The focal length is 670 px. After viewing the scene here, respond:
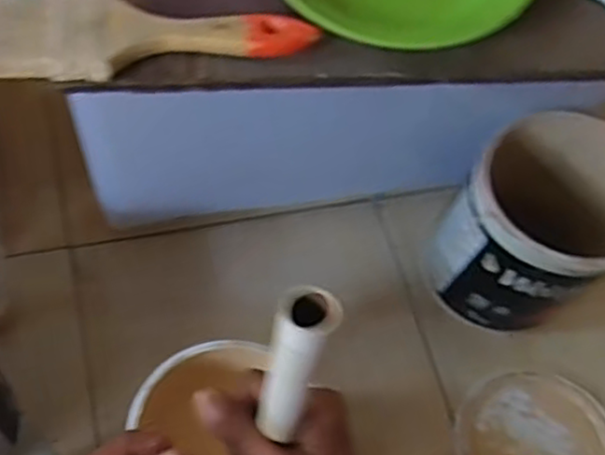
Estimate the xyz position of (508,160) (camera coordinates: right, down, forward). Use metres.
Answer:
(0.221, -0.067, 0.841)

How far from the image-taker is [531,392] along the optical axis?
0.820 m

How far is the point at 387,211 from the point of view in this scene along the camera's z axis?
921 mm

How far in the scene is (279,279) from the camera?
828 millimetres

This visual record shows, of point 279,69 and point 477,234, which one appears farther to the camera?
point 477,234

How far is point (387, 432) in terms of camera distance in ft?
2.536

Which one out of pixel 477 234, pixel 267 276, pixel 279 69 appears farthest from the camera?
pixel 267 276

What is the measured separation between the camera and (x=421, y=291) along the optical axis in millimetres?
859

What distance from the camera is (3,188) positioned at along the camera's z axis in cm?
82.4

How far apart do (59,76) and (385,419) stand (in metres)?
0.542

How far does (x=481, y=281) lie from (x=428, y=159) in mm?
170

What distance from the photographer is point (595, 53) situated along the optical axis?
0.500m

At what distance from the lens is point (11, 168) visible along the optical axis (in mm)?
834

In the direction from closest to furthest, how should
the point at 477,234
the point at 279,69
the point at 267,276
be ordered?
the point at 279,69 → the point at 477,234 → the point at 267,276

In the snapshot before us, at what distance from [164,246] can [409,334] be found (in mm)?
318

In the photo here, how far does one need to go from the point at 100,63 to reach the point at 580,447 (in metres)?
0.658

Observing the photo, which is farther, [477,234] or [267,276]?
[267,276]

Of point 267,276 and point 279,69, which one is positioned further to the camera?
point 267,276

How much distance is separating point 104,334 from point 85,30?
43.4cm

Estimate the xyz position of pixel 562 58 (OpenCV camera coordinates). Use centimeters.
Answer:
(15.8, -10.2, 49.8)

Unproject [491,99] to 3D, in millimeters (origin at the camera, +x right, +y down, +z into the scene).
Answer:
(198, -132, 836)

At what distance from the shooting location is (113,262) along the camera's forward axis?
0.820 meters

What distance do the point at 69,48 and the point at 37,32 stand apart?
0.098ft
